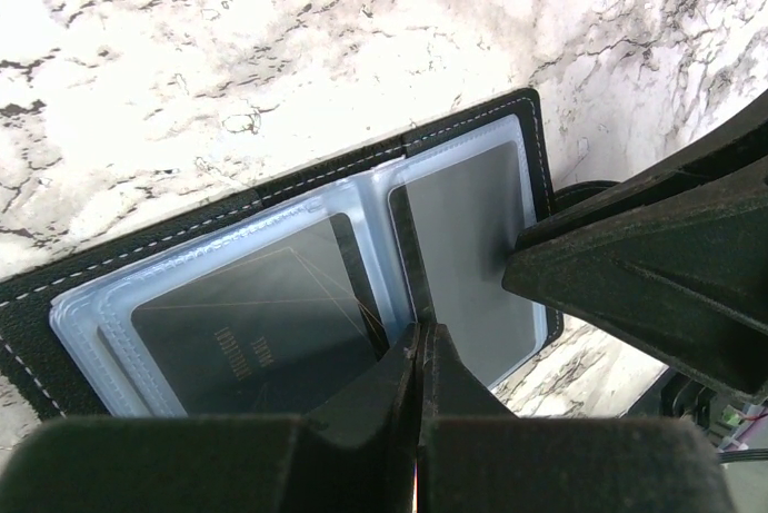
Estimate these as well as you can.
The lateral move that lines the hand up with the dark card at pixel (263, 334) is 39 millimeters left.
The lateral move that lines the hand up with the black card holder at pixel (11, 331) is 77 millimeters left.
